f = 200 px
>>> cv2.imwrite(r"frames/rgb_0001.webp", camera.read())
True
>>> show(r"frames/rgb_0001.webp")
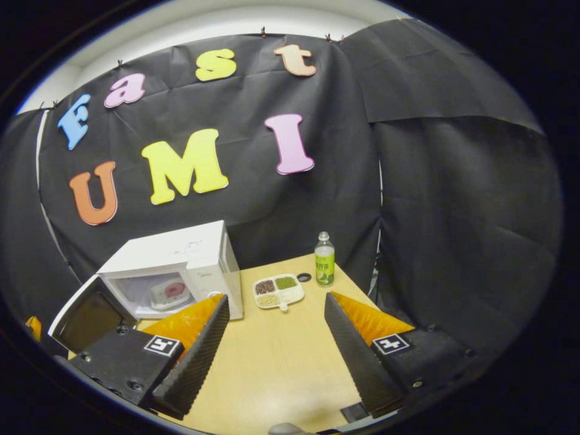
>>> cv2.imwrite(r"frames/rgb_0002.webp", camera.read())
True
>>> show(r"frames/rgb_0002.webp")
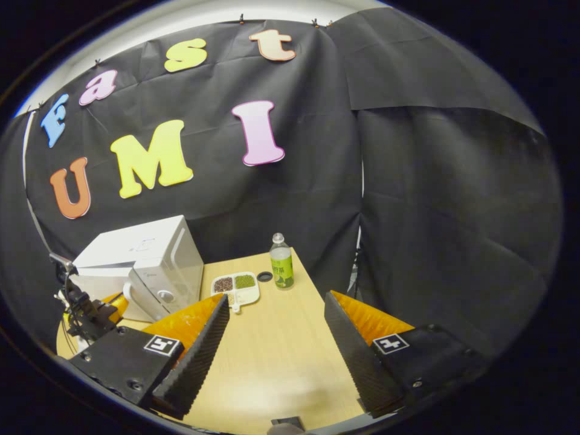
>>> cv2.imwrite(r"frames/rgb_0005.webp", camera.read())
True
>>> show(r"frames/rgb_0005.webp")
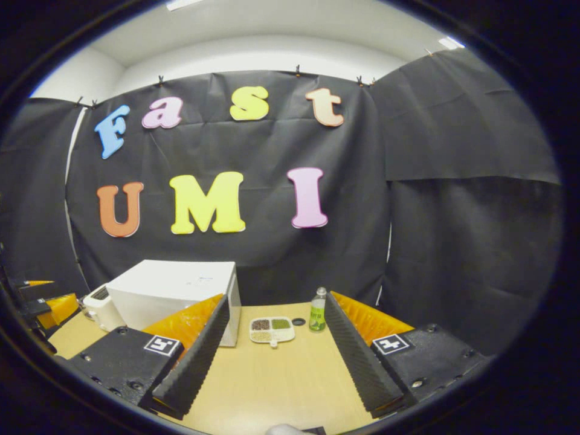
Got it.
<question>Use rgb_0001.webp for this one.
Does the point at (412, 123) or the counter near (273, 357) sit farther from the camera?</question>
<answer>the point at (412, 123)</answer>
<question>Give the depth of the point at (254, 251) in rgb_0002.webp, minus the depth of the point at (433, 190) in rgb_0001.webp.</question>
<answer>25.8 centimetres</answer>
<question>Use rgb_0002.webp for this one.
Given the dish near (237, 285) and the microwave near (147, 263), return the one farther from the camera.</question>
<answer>the dish</answer>
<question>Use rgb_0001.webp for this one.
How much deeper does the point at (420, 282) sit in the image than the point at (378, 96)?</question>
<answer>roughly 12.6 centimetres</answer>
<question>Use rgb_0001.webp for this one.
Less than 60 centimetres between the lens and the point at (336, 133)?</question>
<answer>no</answer>
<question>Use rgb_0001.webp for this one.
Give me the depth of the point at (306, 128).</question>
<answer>roughly 76.7 centimetres</answer>
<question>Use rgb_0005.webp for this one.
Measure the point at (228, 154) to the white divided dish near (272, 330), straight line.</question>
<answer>roughly 85.6 centimetres</answer>
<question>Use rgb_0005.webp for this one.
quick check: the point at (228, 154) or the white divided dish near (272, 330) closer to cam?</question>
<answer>the white divided dish near (272, 330)</answer>
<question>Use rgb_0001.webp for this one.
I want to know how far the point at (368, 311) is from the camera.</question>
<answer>roughly 10.3 centimetres</answer>
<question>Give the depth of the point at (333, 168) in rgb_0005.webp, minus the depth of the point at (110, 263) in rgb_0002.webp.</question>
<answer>51.4 centimetres</answer>
